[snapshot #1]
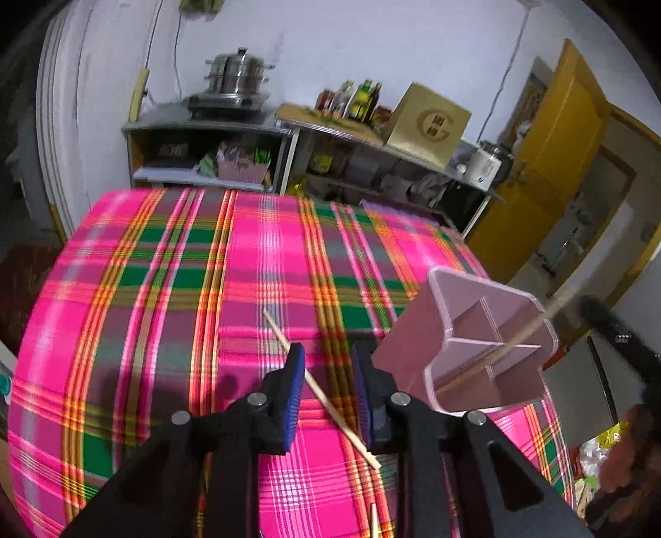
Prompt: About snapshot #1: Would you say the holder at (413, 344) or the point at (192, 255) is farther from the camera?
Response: the point at (192, 255)

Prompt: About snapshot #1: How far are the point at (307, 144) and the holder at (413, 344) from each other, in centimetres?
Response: approximately 125.1 centimeters

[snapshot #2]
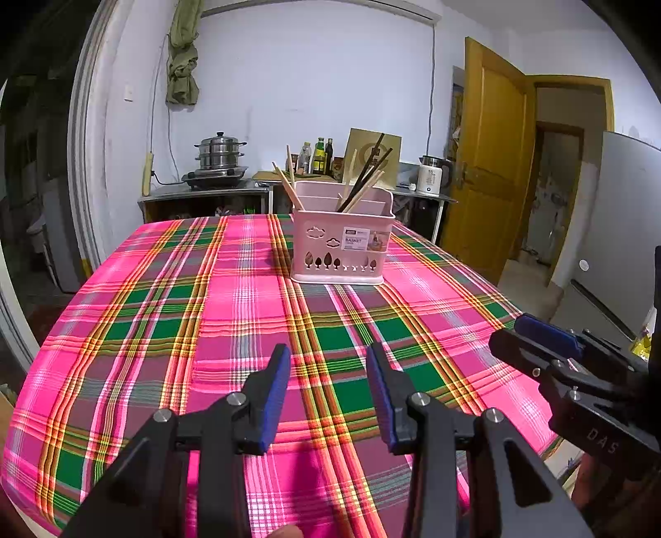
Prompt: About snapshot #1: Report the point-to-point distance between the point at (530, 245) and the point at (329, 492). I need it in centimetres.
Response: approximately 212.6 centimeters

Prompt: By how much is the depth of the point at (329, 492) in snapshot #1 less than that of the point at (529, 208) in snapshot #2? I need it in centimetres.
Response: 227.7 centimeters

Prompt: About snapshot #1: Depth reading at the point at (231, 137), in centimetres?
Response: approximately 89.9 centimeters

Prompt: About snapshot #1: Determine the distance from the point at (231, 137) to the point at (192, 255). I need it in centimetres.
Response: approximately 88.3 centimeters

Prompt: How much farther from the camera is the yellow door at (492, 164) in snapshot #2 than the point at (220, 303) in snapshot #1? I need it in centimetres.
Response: 110.8 centimeters

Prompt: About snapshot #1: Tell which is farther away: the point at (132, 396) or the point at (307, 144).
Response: the point at (307, 144)

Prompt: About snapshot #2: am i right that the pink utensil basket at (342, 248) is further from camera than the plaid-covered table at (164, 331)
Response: yep

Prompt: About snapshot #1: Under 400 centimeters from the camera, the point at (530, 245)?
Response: yep

